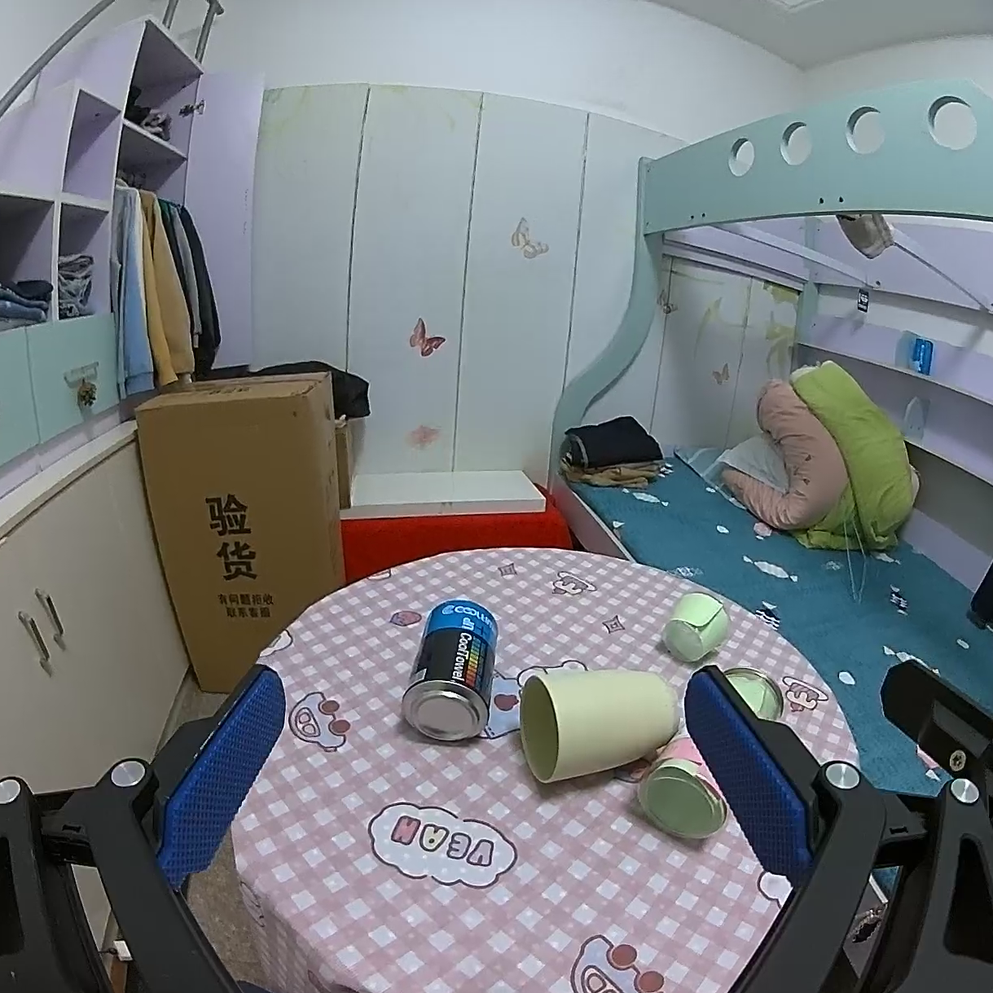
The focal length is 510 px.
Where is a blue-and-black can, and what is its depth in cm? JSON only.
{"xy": [447, 696], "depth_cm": 34.8}
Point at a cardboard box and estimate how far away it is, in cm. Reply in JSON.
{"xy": [239, 461], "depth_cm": 102.6}
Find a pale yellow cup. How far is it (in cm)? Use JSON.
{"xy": [583, 722], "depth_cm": 31.0}
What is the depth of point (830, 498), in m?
1.313
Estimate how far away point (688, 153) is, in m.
1.180
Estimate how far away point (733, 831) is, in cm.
28.5
